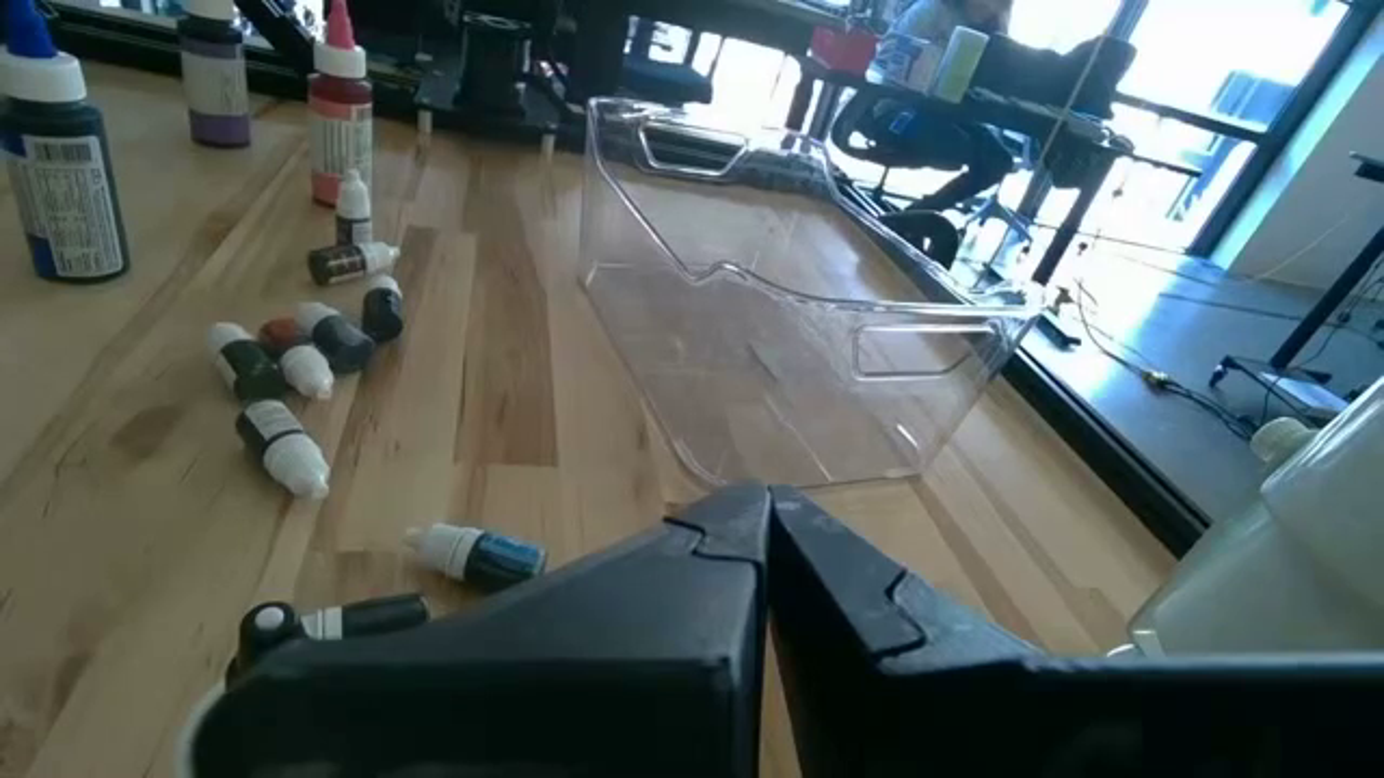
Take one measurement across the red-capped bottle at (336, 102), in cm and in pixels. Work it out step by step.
Actual size ≈ 3.5 cm
Opposite edges: (310, 102), (370, 102)
Size in pixels = 370 - 310 = 60 px
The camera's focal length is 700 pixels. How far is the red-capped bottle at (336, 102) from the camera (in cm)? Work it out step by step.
Distance = focal length * actual size / size in pixels = 700 * 3.5 / 60 = 40.8 cm
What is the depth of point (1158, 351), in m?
2.99
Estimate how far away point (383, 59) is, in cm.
73.9
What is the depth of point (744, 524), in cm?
8.8
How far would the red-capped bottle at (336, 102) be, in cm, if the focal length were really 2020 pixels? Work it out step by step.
Distance = focal length * actual size / size in pixels = 2020 * 3.5 / 60 = 117.8 cm
